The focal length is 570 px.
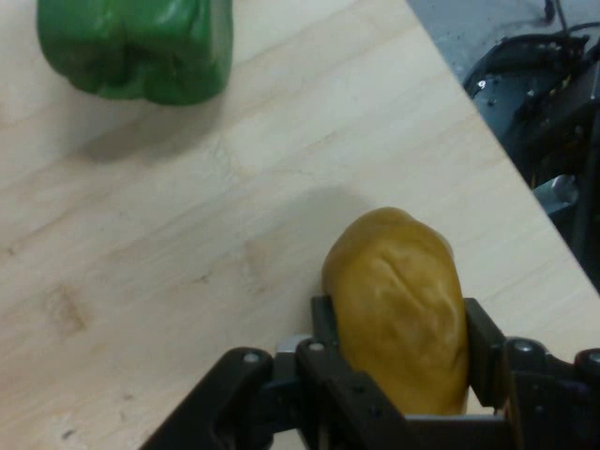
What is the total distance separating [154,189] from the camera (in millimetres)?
253

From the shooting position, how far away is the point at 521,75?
75.4 cm

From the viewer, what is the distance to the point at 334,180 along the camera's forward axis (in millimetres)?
257

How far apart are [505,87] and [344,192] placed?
22.79 inches

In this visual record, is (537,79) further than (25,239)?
Yes

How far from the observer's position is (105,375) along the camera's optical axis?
0.240m

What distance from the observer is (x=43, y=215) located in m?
0.250

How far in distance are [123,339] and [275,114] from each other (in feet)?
0.392

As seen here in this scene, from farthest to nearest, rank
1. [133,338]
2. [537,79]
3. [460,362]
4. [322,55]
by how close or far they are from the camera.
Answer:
[537,79], [322,55], [133,338], [460,362]

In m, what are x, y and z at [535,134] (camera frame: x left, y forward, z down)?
(-0.281, 0.683, -0.108)

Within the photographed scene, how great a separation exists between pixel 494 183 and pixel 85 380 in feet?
0.649

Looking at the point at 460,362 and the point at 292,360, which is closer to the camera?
the point at 292,360

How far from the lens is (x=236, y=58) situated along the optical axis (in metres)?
0.264

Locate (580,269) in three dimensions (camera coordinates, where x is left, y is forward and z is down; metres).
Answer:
(-0.124, 0.254, 0.020)

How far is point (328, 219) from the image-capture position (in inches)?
9.99

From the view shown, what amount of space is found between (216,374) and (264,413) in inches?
0.63

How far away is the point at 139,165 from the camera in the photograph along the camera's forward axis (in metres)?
0.255
